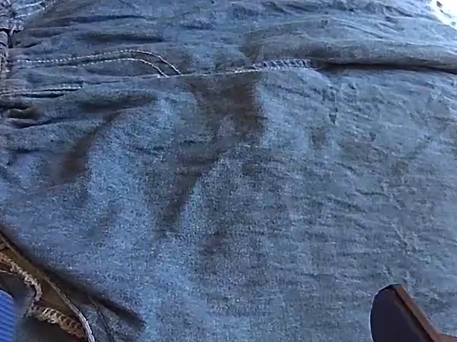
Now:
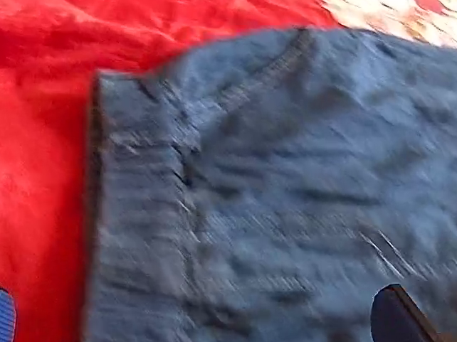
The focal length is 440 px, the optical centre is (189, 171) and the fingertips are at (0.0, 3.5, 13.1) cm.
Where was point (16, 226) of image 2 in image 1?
out of view
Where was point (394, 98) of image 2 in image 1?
out of view
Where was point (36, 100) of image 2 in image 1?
out of view
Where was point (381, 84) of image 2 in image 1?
out of view
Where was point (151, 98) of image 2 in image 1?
out of view
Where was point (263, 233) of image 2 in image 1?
[58, 64]
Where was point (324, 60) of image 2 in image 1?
out of view
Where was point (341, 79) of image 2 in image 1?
out of view
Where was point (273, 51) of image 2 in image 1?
out of view
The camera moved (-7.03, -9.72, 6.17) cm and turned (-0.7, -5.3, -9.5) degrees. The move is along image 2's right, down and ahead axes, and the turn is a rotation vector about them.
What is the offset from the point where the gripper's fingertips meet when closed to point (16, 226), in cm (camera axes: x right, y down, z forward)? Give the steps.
Same point in image 1: out of view, so can't triangulate
Depth ~ 17.1 cm
Right of the camera ~ -7.1 cm
Down from the camera ~ 2.3 cm
From the fingertips = (right, down, depth) - fingertips = (-7.1, 2.3, 17.1) - (0.0, 3.5, 13.1) = (-7.1, -1.2, 4.0) cm
Would closing now pinch that exact spot? no
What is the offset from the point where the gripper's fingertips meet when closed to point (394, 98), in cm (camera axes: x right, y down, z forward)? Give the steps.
Same point in image 1: out of view, so can't triangulate
Depth ~ 23.0 cm
Right of the camera ~ 11.7 cm
Down from the camera ~ -4.2 cm
From the fingertips = (right, down, depth) - fingertips = (11.7, -4.2, 23.0) - (0.0, 3.5, 13.1) = (11.7, -7.7, 9.9) cm
Would closing now pinch that exact spot? no
